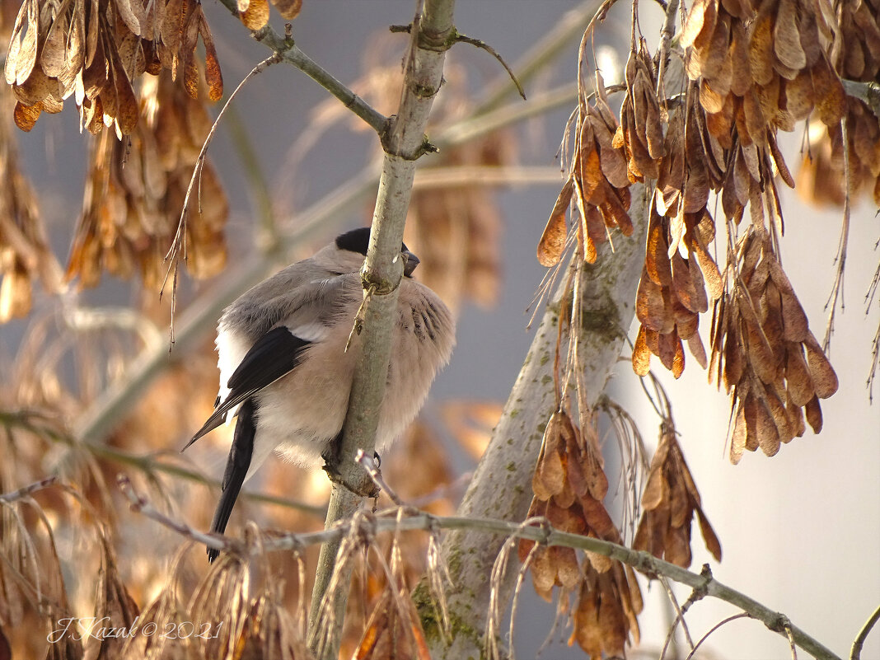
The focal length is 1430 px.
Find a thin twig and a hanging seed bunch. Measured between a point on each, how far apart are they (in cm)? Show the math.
Thin twig: pixel (196, 175), depth ≈ 61.0 cm
Hanging seed bunch: pixel (767, 354), depth ≈ 58.8 cm
Gap across the image ≈ 25.1 cm
Depth gap = 61.0 - 58.8 = 2.2 cm
Total distance = √(gap across the image² + depth gap²) = √(25.1² + 2.2²) = 25.2 cm
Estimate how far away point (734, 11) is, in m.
0.55
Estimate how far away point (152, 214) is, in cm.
79.8
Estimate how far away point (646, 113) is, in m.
0.57
